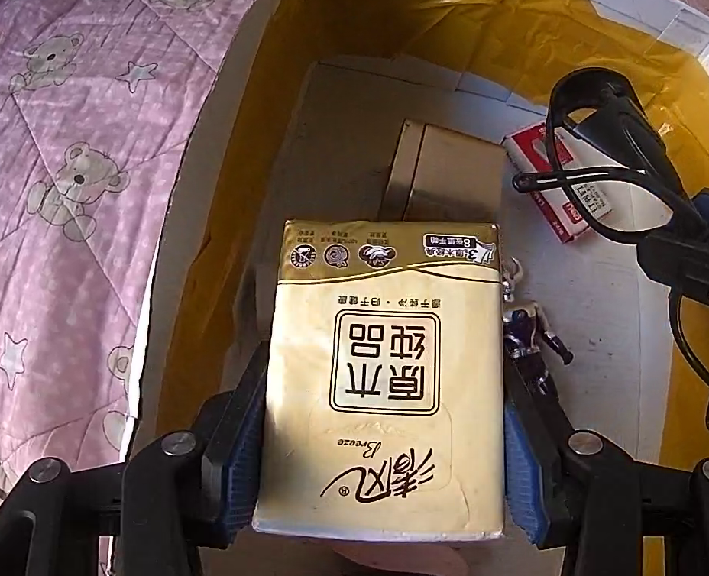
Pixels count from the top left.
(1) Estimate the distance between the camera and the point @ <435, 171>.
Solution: About 20.1 centimeters
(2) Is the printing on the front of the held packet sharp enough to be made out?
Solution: Yes, the large printed characters on the packet are clear enough to be made out, although they appear upside down.
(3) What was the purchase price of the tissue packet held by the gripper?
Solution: The photo does not show what the packet cost, so its price cannot be determined.
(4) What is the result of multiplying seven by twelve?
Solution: Eighty-four.
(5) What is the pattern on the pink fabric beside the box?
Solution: The pink fabric is decorated with teddy bears and stars.
